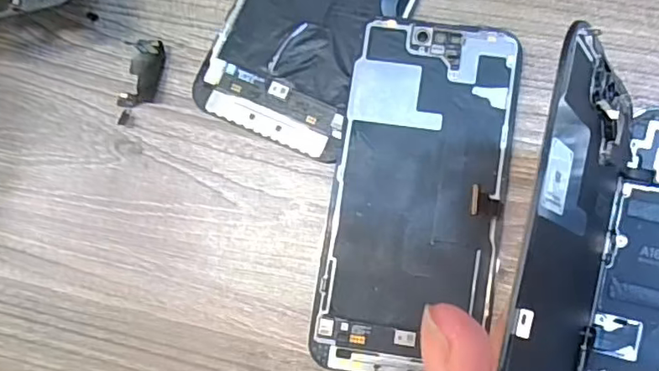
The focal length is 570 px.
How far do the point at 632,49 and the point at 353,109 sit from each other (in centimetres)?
11.7

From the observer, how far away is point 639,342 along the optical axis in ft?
0.522

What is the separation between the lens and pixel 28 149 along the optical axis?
0.275m

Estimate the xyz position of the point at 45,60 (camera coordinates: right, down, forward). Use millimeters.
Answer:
(-123, -55, 280)

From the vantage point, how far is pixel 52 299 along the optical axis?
261mm

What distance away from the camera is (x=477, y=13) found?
0.238 meters

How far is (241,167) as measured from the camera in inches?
9.88

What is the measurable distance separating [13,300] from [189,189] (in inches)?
3.44

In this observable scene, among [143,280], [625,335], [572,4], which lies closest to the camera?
[625,335]

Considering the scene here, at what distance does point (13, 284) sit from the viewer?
265mm

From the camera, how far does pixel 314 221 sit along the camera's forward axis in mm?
238

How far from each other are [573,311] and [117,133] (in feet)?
0.668

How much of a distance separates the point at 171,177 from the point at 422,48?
119mm

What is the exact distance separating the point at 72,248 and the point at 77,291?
0.061ft

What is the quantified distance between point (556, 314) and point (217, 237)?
0.148 meters

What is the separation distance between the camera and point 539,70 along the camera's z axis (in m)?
0.228

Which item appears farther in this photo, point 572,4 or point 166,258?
point 166,258

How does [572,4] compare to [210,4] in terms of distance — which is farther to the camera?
[210,4]

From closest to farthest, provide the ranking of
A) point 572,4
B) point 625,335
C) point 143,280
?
point 625,335
point 572,4
point 143,280

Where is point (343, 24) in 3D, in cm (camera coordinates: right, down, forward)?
(0.7, -6.8, 24.9)

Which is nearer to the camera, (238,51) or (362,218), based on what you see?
(362,218)

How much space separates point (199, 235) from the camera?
25.0 cm

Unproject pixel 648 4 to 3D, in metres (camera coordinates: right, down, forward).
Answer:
(0.130, -0.074, 0.221)
